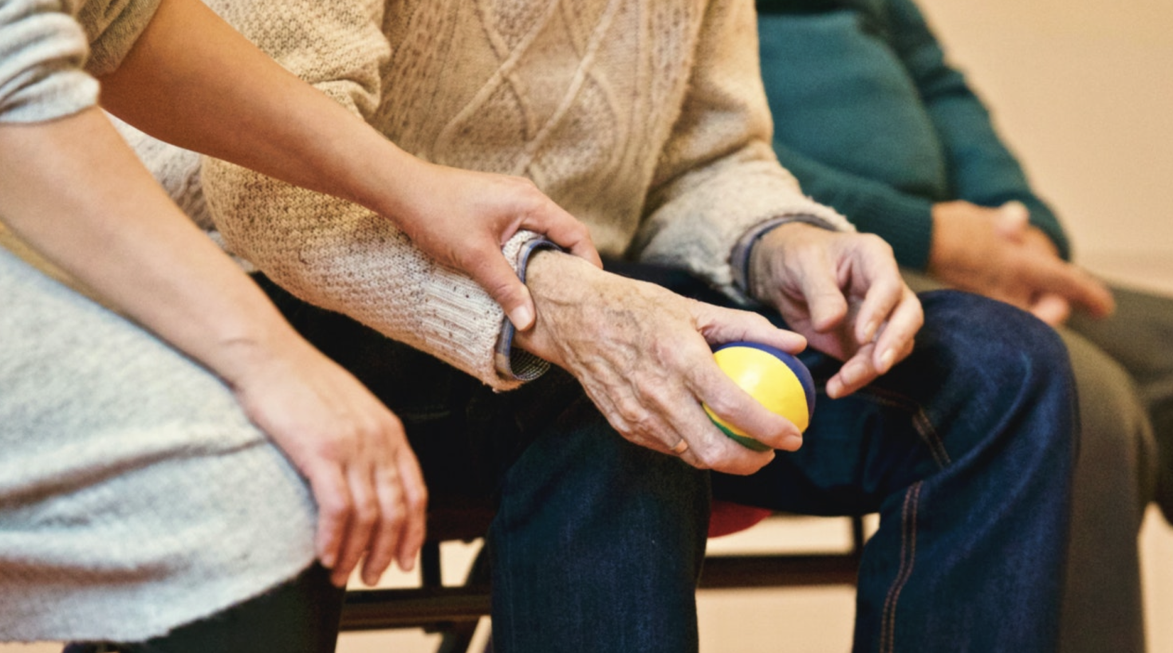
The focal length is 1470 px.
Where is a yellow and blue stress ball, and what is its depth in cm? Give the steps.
Position in the image: (766, 385)
Opposite edges: (720, 346), (810, 422)
Apparent span = √((810 - 720)² + (422 - 346)²) = 118 px
Physical span ≈ 6.3 cm
Depth = focal length · physical span / apparent span = 1470 · 6.3 / 118 = 78.5 cm
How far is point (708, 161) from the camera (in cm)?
108.1
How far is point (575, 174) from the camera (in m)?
1.000
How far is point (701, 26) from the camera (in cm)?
104.0
